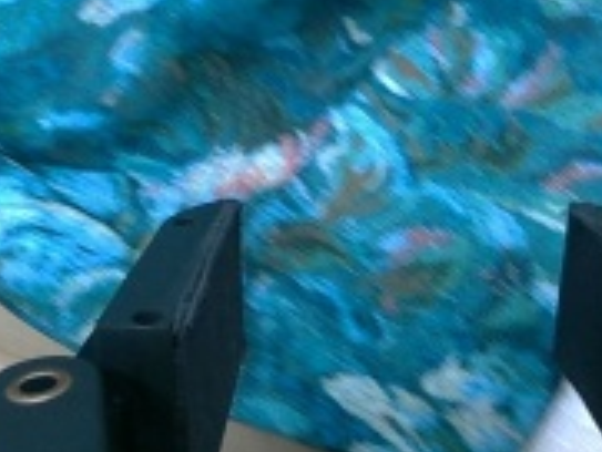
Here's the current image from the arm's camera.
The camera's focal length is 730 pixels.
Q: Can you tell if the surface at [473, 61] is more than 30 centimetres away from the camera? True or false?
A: False
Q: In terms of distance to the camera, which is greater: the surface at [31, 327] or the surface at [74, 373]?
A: The surface at [31, 327]
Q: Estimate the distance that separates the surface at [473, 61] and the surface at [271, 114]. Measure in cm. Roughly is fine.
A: 5 centimetres
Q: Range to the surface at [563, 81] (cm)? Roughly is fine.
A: 16 centimetres
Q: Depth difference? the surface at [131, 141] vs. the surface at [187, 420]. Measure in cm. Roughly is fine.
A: 9 centimetres
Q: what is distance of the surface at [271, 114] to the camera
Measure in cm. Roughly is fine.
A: 17 centimetres
